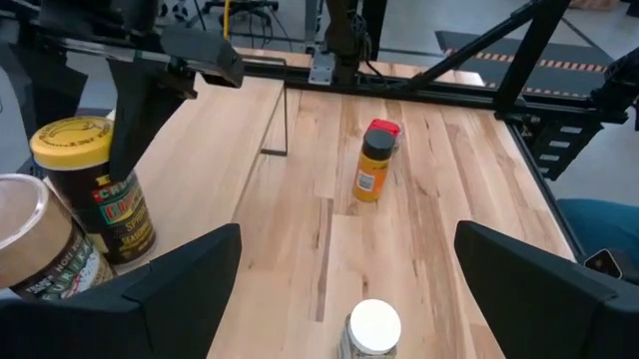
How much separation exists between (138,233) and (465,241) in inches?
9.47

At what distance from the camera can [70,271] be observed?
0.18 meters

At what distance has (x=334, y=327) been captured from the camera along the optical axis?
0.38 m

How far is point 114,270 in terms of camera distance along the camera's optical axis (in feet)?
0.82

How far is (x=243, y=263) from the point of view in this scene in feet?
1.42

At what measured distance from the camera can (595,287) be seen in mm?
63

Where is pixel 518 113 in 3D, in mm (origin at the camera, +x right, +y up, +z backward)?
(451, 160, -736)

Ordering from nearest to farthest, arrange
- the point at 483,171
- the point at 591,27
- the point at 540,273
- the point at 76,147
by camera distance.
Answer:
1. the point at 540,273
2. the point at 76,147
3. the point at 483,171
4. the point at 591,27

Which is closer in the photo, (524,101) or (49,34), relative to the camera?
(49,34)

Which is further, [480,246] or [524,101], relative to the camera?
[524,101]

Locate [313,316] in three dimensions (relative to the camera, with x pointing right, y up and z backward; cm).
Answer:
(-1.1, -16.2, -39.0)

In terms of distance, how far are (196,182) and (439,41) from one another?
121.17 inches

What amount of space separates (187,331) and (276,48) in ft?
8.93

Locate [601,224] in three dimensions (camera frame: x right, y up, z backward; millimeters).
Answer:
(480, -72, -550)

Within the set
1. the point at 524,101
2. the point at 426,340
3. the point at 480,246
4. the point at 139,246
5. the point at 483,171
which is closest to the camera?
the point at 480,246

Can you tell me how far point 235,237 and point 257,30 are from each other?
302.4 centimetres

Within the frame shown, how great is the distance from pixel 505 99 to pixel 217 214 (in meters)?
0.70

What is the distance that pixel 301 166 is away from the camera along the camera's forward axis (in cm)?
57.1

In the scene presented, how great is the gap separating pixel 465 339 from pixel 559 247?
23.3 cm

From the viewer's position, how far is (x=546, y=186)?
57.6cm

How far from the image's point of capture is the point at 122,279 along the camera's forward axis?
0.07m

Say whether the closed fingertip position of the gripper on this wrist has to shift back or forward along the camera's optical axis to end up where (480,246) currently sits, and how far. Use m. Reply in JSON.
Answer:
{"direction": "back", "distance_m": 0.018}

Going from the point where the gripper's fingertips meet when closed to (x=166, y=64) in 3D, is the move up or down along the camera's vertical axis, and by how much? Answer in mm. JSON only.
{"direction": "up", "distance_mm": 89}

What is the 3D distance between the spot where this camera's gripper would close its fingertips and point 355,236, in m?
0.37

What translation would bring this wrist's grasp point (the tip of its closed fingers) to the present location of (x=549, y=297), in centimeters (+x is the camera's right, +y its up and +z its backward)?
(3.8, -0.5, 4.1)

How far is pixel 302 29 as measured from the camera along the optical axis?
279.7cm

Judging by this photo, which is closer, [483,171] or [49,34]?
[49,34]
